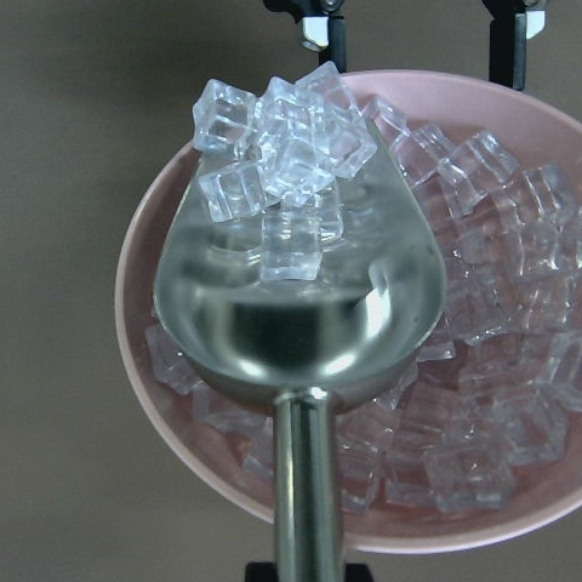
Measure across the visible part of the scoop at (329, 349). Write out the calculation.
Real size ≈ 6.8 cm
Opposite edges: (229, 397), (443, 297)
Size in the image = √((443 − 229)² + (397 − 297)²) = 236 px
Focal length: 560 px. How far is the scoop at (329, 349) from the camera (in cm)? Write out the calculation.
Depth = focal length × real size ÷ size in the image = 560 × 6.8 ÷ 236 = 16.1 cm
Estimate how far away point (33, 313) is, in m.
0.30
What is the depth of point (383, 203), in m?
0.18
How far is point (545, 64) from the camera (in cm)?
42.4
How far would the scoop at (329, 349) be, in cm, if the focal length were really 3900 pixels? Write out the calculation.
Depth = focal length × real size ÷ size in the image = 3900 × 6.8 ÷ 236 = 112.4 cm
